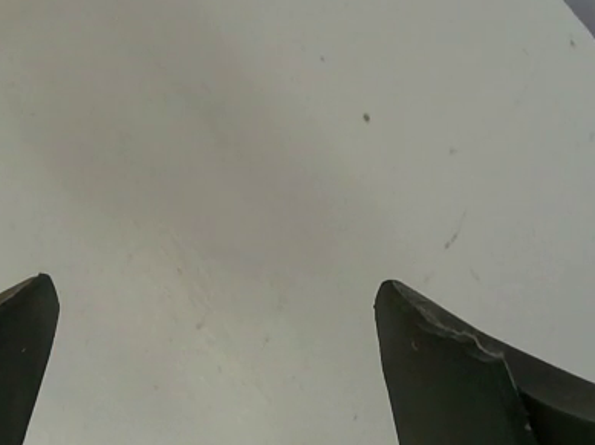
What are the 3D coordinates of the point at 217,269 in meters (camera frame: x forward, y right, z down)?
(0.406, -0.055, 0.032)

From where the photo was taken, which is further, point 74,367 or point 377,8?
point 377,8

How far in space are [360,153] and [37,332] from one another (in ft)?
1.14

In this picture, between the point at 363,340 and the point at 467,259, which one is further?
the point at 467,259

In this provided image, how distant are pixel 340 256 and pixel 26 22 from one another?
0.895ft

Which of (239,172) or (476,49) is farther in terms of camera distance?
(476,49)

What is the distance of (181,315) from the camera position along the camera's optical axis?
394 millimetres

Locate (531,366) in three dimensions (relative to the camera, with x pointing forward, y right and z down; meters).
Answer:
(0.095, 0.036, 0.022)

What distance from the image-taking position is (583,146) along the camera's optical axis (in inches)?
20.12

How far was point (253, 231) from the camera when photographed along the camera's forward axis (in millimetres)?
417

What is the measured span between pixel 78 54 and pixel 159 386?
23.2 cm

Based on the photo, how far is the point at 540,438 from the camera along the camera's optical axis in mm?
72

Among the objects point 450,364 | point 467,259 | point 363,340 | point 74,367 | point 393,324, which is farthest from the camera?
point 467,259

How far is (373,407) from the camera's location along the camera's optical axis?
422 millimetres

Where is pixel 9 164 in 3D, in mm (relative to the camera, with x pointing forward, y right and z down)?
(377, -189, -38)

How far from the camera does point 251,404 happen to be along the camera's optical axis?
39.8 centimetres

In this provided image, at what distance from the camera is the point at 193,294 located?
398 millimetres

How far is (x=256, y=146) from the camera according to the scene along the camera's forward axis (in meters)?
0.43

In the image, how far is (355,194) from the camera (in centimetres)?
44.4

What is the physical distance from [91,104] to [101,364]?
0.573 feet

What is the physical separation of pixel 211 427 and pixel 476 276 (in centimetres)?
22.4

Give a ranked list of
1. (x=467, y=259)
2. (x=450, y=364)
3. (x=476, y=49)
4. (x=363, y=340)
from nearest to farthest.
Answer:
(x=450, y=364)
(x=363, y=340)
(x=467, y=259)
(x=476, y=49)
